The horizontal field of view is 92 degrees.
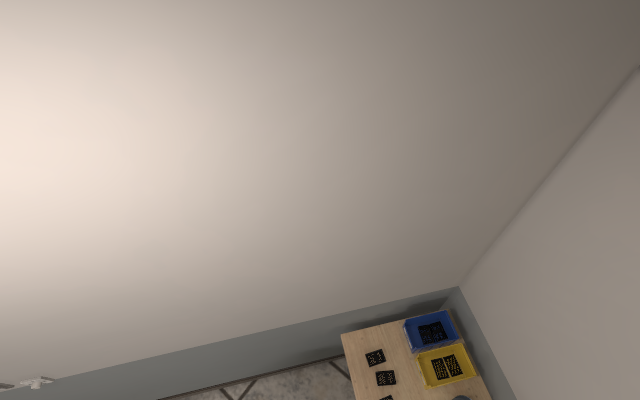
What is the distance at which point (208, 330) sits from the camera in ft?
4.539

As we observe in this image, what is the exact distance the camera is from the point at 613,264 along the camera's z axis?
0.823 meters

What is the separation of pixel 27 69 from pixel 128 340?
1.198 m

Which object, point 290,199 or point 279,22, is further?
point 290,199

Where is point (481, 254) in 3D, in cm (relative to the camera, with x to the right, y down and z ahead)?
(72.0, 24.3, 137.5)

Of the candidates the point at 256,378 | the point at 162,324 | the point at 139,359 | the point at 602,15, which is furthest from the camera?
the point at 256,378

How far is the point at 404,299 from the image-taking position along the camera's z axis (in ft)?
5.406

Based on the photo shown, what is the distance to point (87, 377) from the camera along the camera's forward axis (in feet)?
5.019

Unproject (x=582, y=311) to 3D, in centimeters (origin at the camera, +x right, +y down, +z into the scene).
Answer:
(80.2, 34.1, 94.2)

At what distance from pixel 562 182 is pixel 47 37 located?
1.219m

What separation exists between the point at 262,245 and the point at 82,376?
1349 mm

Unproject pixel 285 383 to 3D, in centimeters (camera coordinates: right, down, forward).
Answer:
(-26.5, 140.8, 236.6)

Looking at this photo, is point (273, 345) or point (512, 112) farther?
point (273, 345)

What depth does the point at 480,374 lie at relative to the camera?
5.291 feet

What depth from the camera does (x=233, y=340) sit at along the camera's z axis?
1.568m

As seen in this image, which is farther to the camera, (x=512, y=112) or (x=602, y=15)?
(x=512, y=112)

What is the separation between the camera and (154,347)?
140.4 cm

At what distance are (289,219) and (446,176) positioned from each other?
0.451m

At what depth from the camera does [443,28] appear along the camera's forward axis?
520mm

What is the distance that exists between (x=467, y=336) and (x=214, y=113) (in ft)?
5.715

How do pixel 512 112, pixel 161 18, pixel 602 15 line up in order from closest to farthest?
pixel 161 18 < pixel 602 15 < pixel 512 112

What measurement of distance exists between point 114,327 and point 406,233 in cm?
112.8

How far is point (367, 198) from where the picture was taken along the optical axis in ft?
2.807
